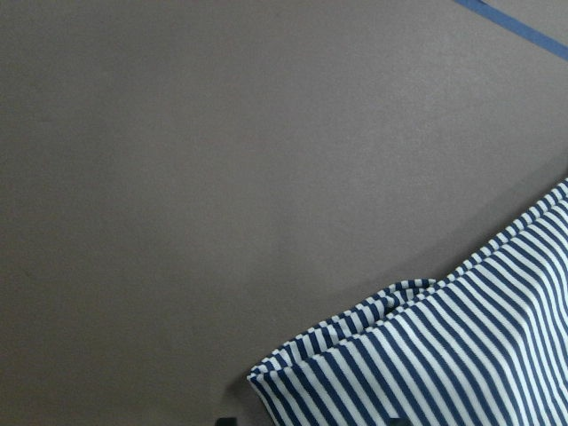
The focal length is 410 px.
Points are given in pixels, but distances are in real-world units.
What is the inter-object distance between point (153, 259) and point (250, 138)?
0.234 ft

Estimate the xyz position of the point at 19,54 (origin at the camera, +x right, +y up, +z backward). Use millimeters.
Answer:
(-118, 71, -182)

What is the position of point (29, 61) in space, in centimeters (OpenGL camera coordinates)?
(-11.3, 6.8, -18.2)

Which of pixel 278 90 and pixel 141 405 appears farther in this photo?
pixel 278 90

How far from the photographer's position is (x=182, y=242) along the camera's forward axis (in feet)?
0.595

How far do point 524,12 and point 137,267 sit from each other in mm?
265

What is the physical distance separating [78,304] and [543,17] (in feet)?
0.994

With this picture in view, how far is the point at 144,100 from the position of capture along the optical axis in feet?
0.624

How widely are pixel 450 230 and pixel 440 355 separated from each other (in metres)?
0.070

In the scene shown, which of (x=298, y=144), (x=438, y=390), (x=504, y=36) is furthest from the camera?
(x=504, y=36)

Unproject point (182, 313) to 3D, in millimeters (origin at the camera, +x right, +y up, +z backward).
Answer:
(-43, -42, -175)

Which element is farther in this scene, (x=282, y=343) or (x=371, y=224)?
(x=371, y=224)

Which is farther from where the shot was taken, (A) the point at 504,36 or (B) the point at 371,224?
(A) the point at 504,36

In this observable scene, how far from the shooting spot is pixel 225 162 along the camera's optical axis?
0.193 metres

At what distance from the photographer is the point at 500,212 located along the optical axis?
22.0 centimetres

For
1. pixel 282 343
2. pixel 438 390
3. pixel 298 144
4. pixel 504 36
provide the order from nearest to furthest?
pixel 438 390
pixel 282 343
pixel 298 144
pixel 504 36

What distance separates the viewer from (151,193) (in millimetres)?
183

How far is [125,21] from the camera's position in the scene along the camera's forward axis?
196mm

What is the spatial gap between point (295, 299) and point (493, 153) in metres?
0.137

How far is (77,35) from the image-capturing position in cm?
18.9

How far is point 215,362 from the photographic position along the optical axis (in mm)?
174

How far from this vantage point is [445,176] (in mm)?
217

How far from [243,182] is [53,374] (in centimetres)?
11.0
